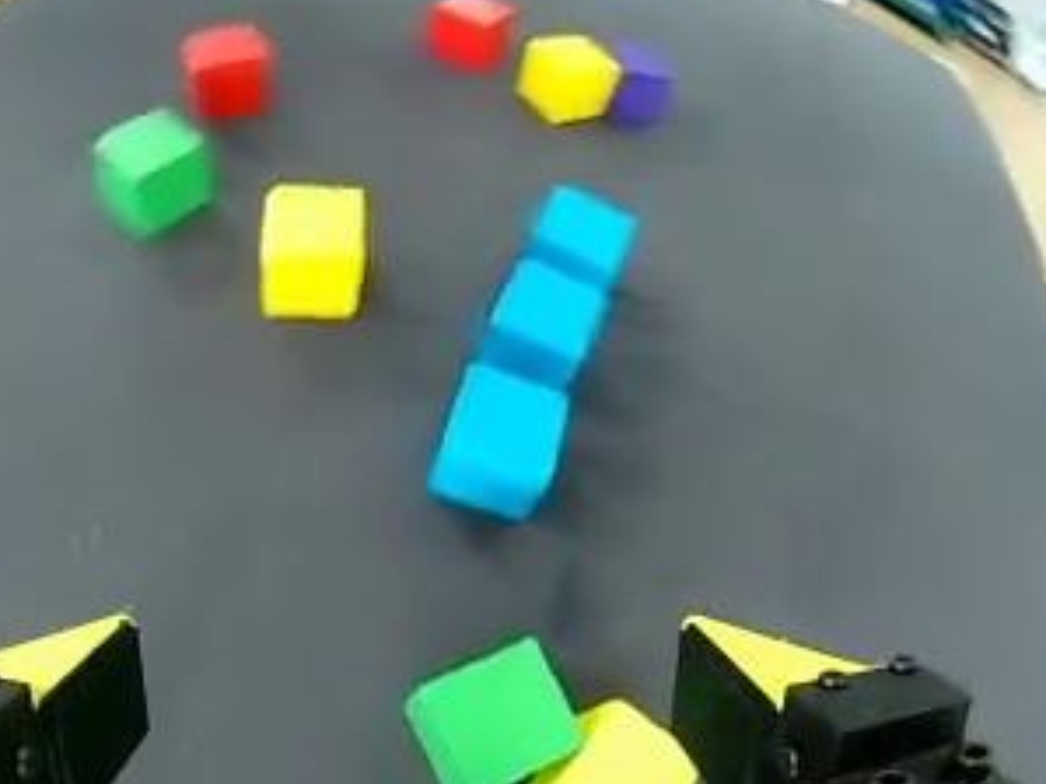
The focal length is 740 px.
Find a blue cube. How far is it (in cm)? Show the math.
Pixel: (495, 456)
Endpoints: (481, 508), (524, 378)
Size in the image = sqrt((524 - 481)**2 + (508 - 378)**2) = 137 px
True size ~ 3.8 cm
Distance from the camera = focal length * true size / size in the image = 740 * 3.8 / 137 = 20.5 cm
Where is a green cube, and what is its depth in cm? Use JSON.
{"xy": [495, 719], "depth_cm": 15.4}
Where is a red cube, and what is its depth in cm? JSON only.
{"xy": [470, 26], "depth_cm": 33.1}
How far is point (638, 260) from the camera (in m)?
0.291
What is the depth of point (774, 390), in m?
0.264
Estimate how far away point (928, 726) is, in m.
0.062
